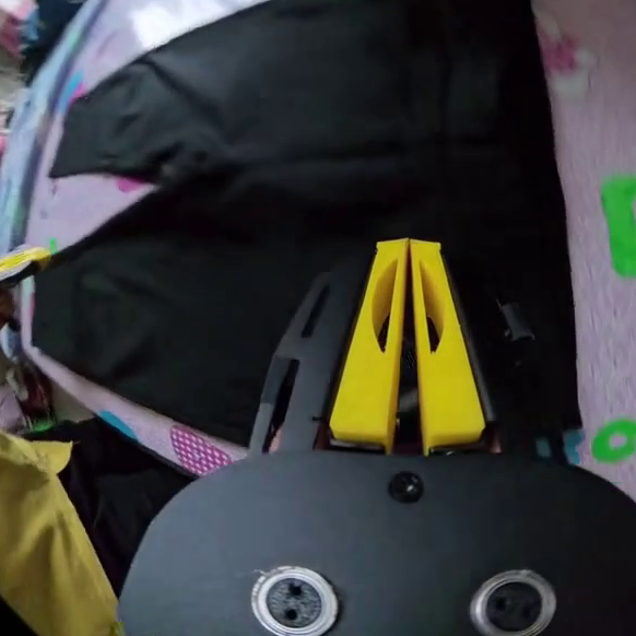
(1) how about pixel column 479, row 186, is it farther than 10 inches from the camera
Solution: No.
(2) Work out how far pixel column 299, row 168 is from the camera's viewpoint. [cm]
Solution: Approx. 20.5 centimeters.
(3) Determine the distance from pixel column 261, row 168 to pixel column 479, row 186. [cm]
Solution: Approx. 16.0 centimeters.
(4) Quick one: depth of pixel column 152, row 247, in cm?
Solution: Approx. 28.2 centimeters.
